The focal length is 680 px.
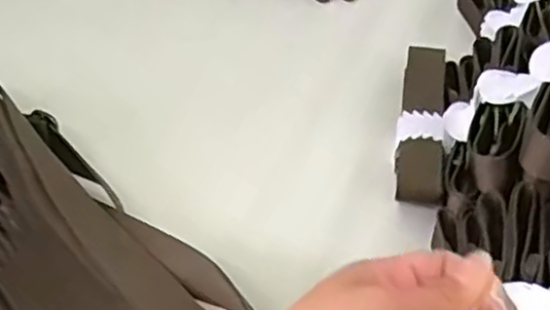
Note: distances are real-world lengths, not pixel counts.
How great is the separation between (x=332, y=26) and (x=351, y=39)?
33 millimetres

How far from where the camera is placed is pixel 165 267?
0.468 metres

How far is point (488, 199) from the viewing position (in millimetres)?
497

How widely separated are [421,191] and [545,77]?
131mm

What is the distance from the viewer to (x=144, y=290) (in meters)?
0.455

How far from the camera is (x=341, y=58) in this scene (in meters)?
0.733

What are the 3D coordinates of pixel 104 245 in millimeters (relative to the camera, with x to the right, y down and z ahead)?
(-118, 62, 477)

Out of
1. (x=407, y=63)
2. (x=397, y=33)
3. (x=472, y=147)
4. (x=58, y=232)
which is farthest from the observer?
(x=397, y=33)

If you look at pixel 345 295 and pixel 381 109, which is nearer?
pixel 345 295

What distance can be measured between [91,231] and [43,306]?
0.194 ft

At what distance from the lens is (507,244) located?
449 millimetres

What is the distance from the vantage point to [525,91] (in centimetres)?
54.8

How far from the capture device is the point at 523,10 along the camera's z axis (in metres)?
0.687

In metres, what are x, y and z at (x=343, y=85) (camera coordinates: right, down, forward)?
(0.070, -0.072, 0.702)

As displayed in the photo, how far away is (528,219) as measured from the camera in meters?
0.466

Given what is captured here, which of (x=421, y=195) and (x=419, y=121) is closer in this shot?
(x=421, y=195)

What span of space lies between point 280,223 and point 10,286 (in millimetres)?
209

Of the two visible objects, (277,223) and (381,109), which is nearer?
(277,223)

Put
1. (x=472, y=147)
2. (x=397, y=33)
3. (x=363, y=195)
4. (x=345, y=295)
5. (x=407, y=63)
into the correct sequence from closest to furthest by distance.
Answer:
1. (x=345, y=295)
2. (x=472, y=147)
3. (x=363, y=195)
4. (x=407, y=63)
5. (x=397, y=33)

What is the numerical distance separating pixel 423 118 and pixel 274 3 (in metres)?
0.279

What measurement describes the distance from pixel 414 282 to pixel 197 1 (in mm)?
583

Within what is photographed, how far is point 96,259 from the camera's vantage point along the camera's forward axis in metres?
0.467

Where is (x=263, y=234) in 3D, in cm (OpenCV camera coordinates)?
(-0.9, 6.4, 55.2)
